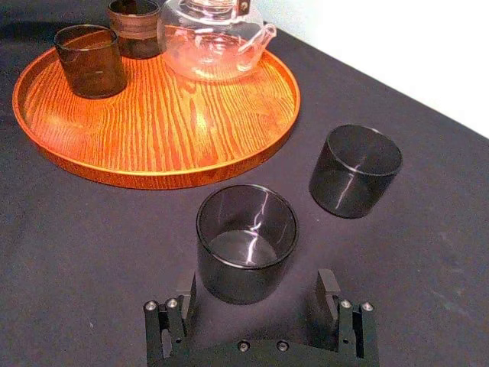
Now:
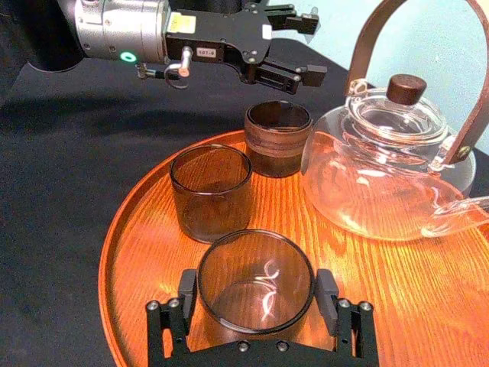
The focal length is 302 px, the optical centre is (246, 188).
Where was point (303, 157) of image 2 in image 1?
[158, 36]
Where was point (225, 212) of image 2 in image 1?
[104, 68]
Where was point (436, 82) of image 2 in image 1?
out of view
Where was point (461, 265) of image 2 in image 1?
[265, 88]
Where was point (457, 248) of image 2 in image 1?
[264, 82]
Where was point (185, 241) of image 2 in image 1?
[79, 100]
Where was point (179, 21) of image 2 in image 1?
out of view
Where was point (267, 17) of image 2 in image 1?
out of view
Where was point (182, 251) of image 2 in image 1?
[79, 105]
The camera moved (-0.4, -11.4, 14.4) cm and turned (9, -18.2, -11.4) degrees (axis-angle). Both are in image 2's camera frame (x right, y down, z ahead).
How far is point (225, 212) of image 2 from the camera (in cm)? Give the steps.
Match in image 1: (104, 68)
Lens distortion: small
Without the rotation = (104, 68) rotated by (-9, 18.2, 11.4) degrees = (231, 114)
Disparity in y = 114 − 212 = -98 px
Pixels from centre = 114 − 188 = -74 px
Depth = (focal length × move down − pixels from centre × move ahead) / disparity = (302 × (-11.4) − (-74) × 14.4) / (-98) = (-3442.8 − (-1065.6)) / (-98) = -2377.2 / (-98) = 24.3 cm
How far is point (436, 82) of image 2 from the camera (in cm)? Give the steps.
Match in image 1: out of view, so can't triangulate
Depth by eye ≈ 43.0 cm
